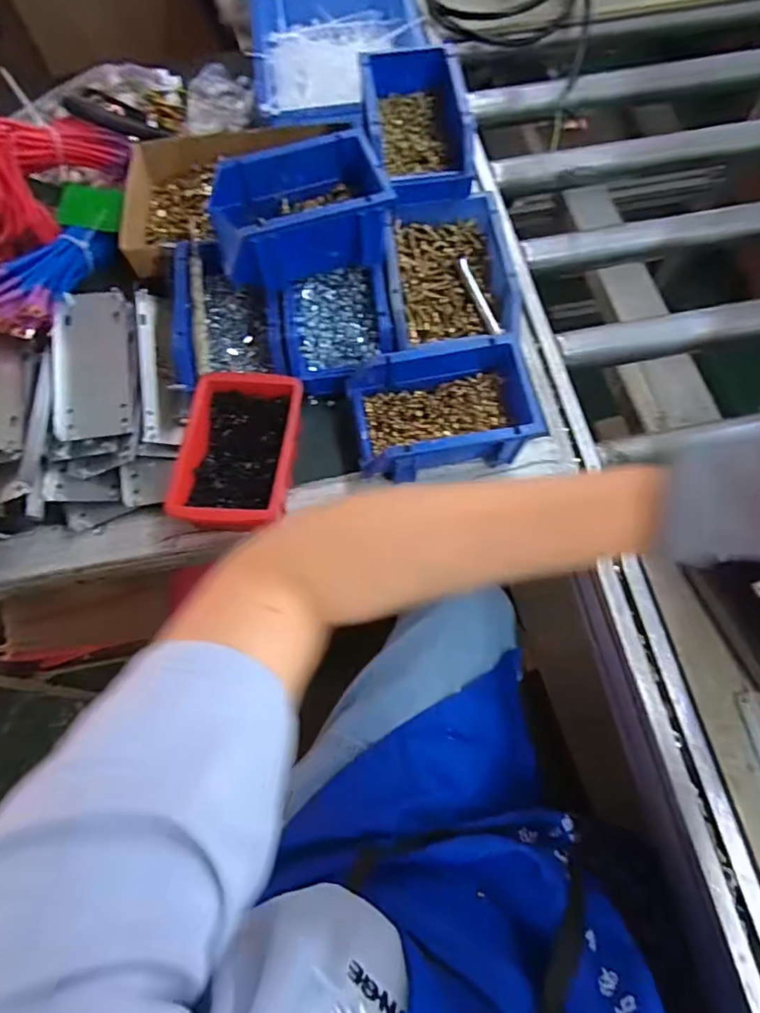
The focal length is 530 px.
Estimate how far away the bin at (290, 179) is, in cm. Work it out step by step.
Opposite edges: (215, 239), (390, 191)
Physical span ≈ 16.9 cm
Span in the image = √((390 - 215)² + (239 - 191)²) = 181 px
Depth = focal length × physical span / span in the image = 530 × 16.9 / 181 = 49.5 cm
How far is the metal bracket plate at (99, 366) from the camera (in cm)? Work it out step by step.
Opposite edges: (91, 292), (94, 440)
Physical span ≈ 14.4 cm
Span in the image = √((94 - 91)² + (440 - 292)²) = 148 px
Depth = focal length × physical span / span in the image = 530 × 14.4 / 148 = 51.6 cm
